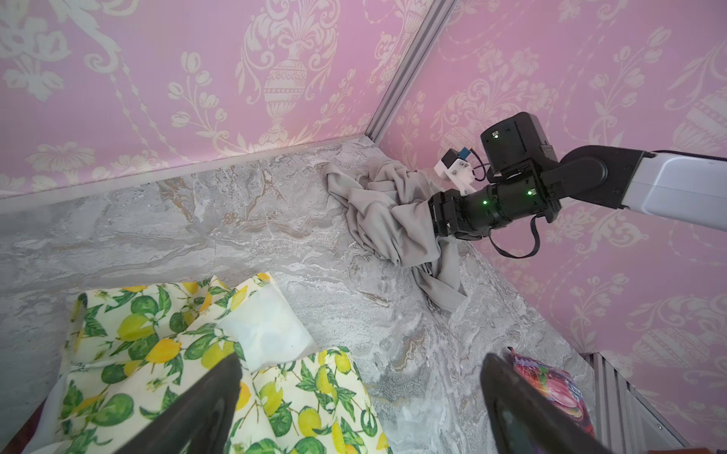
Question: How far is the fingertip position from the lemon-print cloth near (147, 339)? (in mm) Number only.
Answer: 239

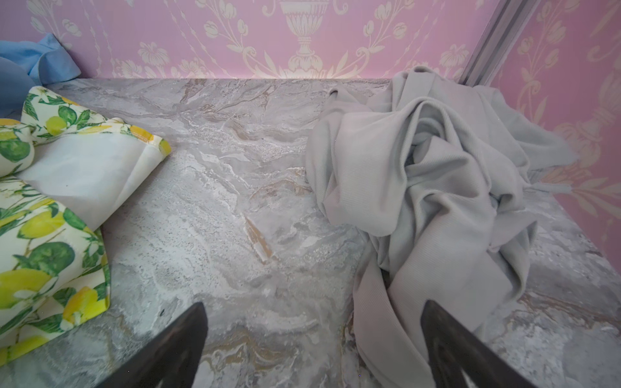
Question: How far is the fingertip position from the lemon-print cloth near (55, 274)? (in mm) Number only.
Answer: 172

